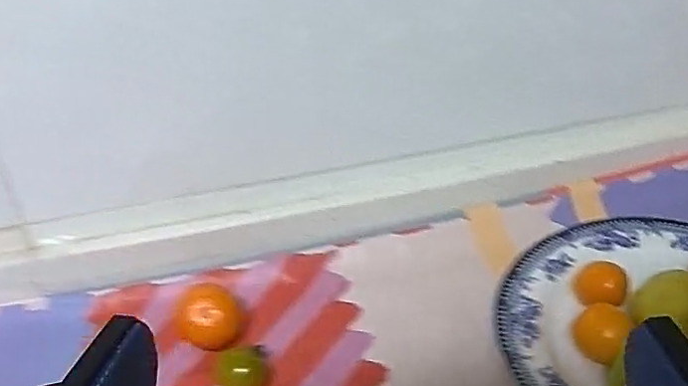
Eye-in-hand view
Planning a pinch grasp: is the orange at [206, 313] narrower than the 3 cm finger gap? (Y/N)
N.

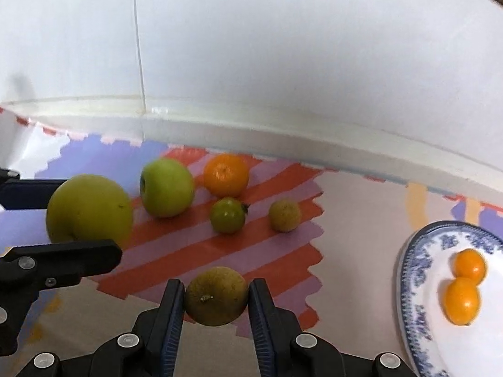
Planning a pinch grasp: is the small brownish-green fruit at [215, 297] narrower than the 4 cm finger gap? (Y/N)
Y.

